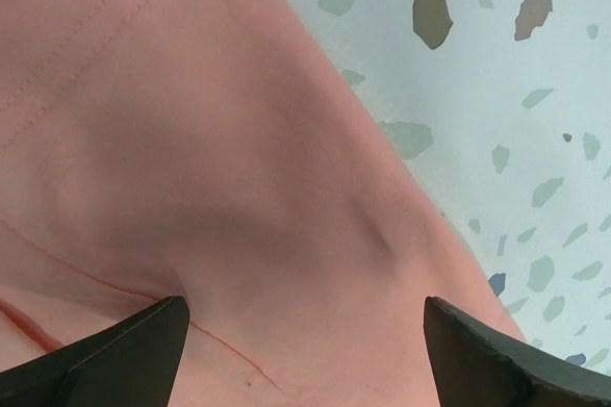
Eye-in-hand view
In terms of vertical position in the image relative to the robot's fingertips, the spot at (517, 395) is further down.
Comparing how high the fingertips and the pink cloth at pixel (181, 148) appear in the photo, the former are lower.
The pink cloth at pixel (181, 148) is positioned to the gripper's left.
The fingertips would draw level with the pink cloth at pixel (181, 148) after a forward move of 1.2 in.
